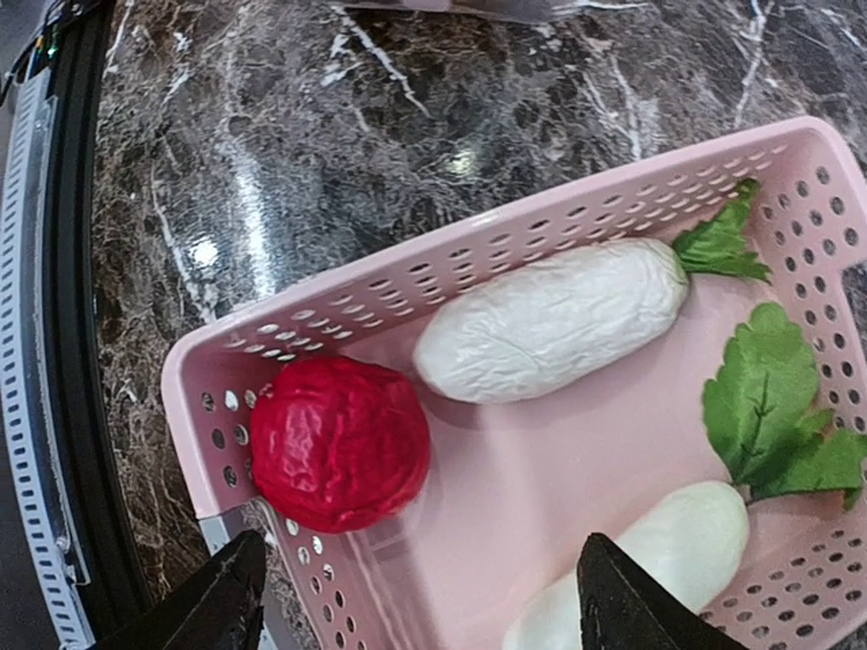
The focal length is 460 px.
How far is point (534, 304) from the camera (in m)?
0.173
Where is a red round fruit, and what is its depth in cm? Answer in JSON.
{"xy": [339, 427], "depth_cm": 15.4}
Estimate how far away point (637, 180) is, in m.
0.142
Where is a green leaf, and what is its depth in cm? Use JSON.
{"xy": [760, 396], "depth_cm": 18.7}
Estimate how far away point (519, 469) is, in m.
0.208
